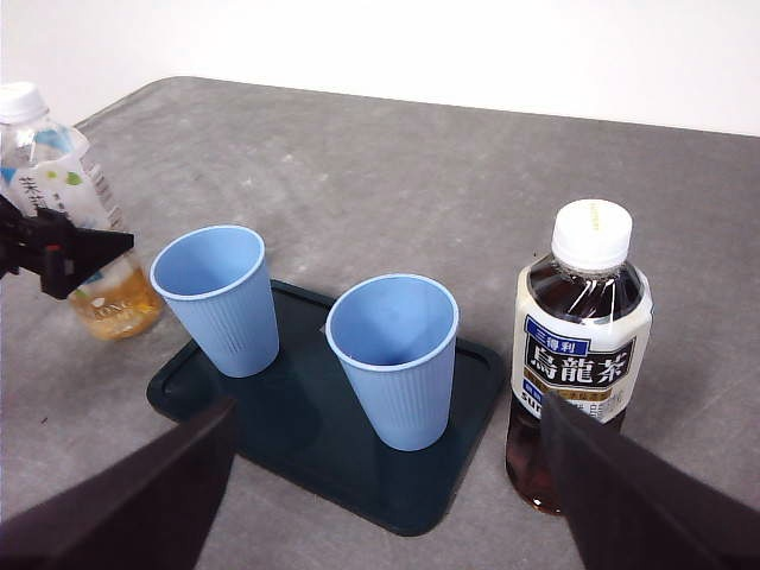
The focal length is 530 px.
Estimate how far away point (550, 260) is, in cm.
25.1
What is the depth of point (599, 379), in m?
0.249
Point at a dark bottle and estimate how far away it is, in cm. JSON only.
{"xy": [583, 355], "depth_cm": 24.0}
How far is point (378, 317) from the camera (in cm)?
37.1
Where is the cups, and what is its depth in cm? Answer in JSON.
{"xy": [221, 297], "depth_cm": 37.1}
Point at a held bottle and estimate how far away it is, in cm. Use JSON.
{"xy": [71, 201], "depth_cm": 38.3}
